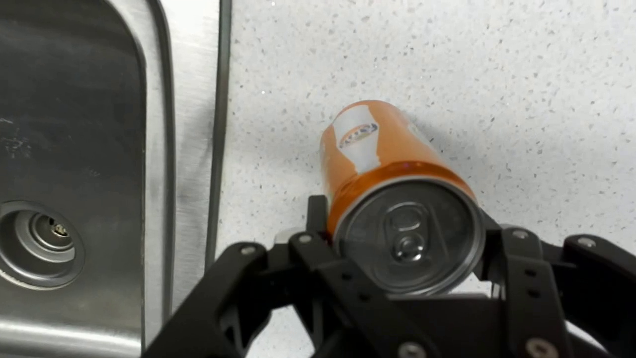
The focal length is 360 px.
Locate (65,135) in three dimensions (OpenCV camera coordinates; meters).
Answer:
(-0.253, -0.044, 0.363)

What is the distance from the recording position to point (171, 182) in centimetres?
24.0

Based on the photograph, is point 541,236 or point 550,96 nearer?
point 550,96

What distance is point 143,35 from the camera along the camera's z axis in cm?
20.9

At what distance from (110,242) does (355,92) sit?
34.2 centimetres

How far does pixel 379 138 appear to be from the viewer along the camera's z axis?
0.496 ft

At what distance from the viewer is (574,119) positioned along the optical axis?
0.23 meters

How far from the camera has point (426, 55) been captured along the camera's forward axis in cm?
21.6

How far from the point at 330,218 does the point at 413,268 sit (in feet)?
0.12

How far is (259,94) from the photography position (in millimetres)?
223

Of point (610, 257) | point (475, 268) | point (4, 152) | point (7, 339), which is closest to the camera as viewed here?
point (610, 257)

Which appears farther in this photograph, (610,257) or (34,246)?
(34,246)

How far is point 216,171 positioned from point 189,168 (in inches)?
0.69

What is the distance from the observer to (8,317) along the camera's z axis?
43.4 centimetres

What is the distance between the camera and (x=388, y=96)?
22.5 centimetres

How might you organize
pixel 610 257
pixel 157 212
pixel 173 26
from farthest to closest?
1. pixel 157 212
2. pixel 173 26
3. pixel 610 257

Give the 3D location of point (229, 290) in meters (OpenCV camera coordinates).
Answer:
(-0.025, 0.030, 0.098)

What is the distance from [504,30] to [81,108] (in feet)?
1.20

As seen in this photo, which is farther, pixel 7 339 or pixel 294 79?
pixel 7 339

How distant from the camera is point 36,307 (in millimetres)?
436

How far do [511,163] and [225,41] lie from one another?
0.645ft

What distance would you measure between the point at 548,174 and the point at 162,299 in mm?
292

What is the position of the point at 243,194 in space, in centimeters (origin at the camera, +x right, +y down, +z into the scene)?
(-5.3, 1.0, 24.8)
